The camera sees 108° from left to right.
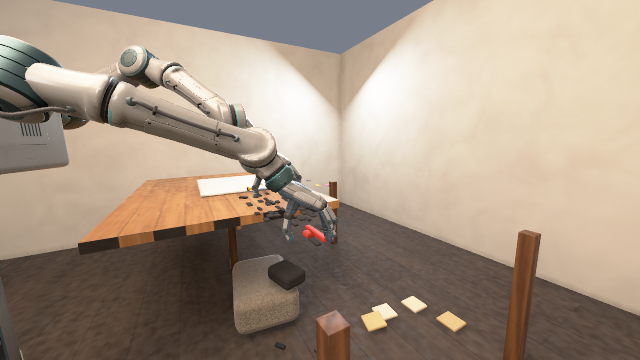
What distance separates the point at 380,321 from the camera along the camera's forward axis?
4.562ft

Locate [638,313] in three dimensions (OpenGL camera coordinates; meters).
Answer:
(1.935, -0.811, -1.437)

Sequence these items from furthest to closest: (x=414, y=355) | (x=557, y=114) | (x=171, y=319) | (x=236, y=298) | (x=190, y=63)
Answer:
(x=190, y=63)
(x=557, y=114)
(x=171, y=319)
(x=236, y=298)
(x=414, y=355)

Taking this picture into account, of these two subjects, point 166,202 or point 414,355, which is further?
point 166,202

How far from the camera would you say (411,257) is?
219.7 cm

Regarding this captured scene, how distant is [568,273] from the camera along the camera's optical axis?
1.694m

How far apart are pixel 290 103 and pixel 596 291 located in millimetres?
3535

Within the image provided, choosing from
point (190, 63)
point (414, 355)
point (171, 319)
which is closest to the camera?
point (414, 355)

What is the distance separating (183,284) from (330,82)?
3307mm

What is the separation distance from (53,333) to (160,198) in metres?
0.940

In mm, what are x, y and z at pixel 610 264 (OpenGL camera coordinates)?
(1862, -542, -1516)

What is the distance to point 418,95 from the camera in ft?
8.612

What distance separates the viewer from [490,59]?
1.987m

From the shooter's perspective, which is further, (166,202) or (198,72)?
(198,72)

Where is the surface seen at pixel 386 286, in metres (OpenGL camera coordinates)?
(0.498, -0.798, -1.772)

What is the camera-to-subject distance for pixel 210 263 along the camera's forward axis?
2.163 m

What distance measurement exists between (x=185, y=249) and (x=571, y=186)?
3.314 m

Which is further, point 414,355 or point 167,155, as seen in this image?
point 167,155

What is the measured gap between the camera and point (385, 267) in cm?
203.5

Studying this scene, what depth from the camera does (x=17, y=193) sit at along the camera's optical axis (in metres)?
2.301

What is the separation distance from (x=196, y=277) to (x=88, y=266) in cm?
111.4

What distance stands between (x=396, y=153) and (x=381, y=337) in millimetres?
2152

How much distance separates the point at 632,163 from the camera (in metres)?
1.403
